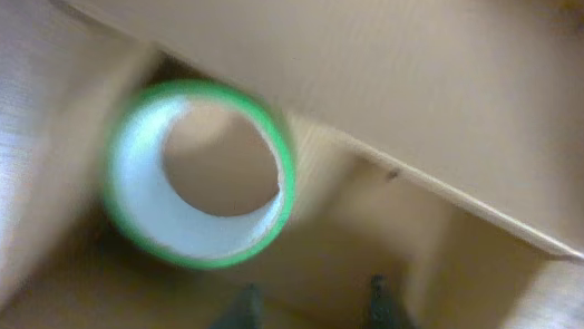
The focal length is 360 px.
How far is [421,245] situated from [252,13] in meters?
0.175

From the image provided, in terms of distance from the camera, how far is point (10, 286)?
16.8cm

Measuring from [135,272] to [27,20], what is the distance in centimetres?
15.2

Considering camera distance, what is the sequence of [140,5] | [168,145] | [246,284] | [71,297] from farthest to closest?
[246,284] → [168,145] → [71,297] → [140,5]

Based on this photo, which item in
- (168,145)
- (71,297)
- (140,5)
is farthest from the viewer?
(168,145)

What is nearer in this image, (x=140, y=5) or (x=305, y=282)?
(x=140, y=5)

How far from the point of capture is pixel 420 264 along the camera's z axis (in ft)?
0.755

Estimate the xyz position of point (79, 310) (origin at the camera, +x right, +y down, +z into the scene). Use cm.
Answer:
(-10.3, 7.1, 18.0)

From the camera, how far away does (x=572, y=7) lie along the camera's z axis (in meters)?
0.182

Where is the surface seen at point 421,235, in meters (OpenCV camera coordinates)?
(0.083, 0.046, 0.226)

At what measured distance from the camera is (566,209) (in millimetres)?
121

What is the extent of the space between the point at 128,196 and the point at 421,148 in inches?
5.57

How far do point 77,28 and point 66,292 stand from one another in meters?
0.140

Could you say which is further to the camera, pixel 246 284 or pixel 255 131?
pixel 246 284

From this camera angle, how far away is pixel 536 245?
0.132 m

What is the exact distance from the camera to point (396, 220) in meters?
0.224

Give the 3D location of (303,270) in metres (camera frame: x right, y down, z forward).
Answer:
(0.008, 0.070, 0.237)

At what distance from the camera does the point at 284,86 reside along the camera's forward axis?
11.6cm

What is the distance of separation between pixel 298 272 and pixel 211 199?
0.074 metres

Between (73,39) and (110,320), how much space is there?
0.496 ft

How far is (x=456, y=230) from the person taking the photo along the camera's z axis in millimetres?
213

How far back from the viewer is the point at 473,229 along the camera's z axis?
7.66 inches

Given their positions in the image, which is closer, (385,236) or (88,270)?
(88,270)
